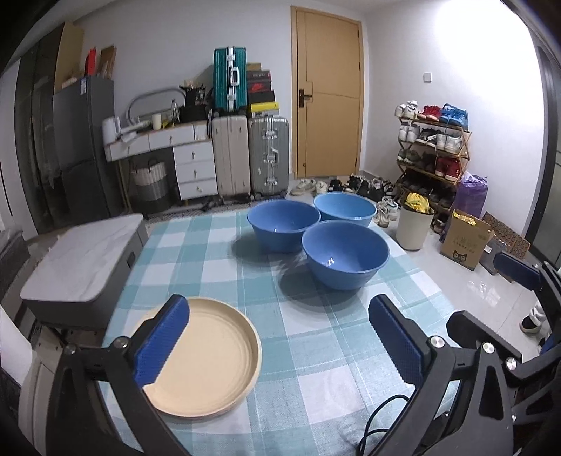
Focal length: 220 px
Relative to the camera, pixel (x=117, y=164) is deeper than pixel (x=436, y=297) by 4 ft.
Of pixel (x=333, y=173) and pixel (x=313, y=121), the more remote from the camera is pixel (x=333, y=173).
Pixel (x=447, y=267) lies at roughly 4 ft from the camera.
Comparing pixel (x=104, y=272) and pixel (x=395, y=96), the smaller distance from the camera belongs to pixel (x=104, y=272).
